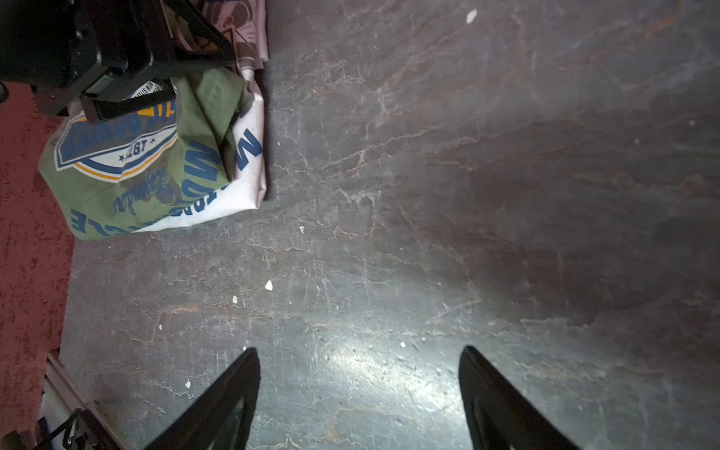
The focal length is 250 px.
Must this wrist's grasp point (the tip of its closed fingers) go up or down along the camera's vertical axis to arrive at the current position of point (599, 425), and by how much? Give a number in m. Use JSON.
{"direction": "down", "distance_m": 0.040}

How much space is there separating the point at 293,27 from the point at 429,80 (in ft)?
0.498

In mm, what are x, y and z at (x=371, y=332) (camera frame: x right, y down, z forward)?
(11, 74, 177)

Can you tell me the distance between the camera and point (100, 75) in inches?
6.14

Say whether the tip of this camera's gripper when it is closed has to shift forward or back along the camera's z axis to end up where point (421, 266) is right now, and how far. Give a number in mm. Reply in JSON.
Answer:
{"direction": "forward", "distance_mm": 70}

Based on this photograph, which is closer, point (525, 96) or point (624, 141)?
point (624, 141)

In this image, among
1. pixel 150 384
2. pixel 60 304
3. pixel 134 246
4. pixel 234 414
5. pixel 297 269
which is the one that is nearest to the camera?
pixel 234 414

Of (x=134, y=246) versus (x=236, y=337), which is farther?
(x=134, y=246)

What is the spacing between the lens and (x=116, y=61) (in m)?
0.151

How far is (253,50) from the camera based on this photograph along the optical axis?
0.811ft

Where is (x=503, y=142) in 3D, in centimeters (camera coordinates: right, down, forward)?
(8.6, -4.2, 14.6)

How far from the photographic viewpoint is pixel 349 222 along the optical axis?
7.56 inches

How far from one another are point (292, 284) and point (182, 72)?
0.563 ft

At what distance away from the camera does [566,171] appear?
132 mm

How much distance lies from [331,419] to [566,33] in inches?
10.72

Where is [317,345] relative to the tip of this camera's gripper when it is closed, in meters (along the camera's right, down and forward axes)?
(-0.029, 0.043, 0.104)

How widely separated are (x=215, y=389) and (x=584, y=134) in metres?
0.188

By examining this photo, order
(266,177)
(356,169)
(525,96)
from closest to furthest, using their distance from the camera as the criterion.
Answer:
(525,96), (356,169), (266,177)

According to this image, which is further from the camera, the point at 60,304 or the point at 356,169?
the point at 60,304

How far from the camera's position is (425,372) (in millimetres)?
158

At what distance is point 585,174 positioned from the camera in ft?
0.419

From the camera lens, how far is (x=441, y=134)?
16.4 centimetres

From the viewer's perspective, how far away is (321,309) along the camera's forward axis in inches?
7.82

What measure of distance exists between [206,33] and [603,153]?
28.8 centimetres

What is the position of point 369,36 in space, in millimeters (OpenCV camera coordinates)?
(11, -132, 195)

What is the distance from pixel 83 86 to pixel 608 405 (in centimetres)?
33.6

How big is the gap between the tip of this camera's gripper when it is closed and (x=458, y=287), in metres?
0.087
